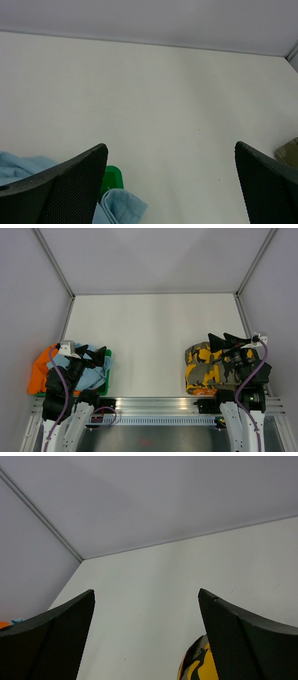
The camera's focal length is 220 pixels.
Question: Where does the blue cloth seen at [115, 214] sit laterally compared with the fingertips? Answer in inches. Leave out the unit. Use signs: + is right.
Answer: -3.2

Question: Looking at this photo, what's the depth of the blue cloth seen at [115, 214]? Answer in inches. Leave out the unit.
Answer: 12.8

